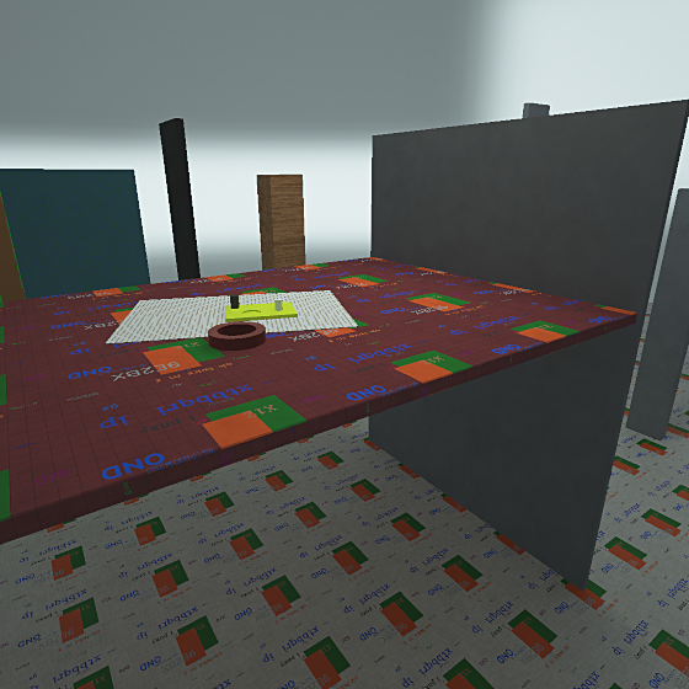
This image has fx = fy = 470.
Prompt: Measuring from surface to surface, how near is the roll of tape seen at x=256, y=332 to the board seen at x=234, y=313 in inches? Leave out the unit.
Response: 3.2

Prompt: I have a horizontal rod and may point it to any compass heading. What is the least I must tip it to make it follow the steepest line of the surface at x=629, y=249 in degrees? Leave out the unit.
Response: 90

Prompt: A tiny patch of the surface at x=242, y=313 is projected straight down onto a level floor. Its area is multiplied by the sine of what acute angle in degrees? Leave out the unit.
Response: 84

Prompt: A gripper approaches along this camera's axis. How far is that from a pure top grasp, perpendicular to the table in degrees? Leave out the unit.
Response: 70

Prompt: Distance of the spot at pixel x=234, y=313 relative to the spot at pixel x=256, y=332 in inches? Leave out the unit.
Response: 8.5

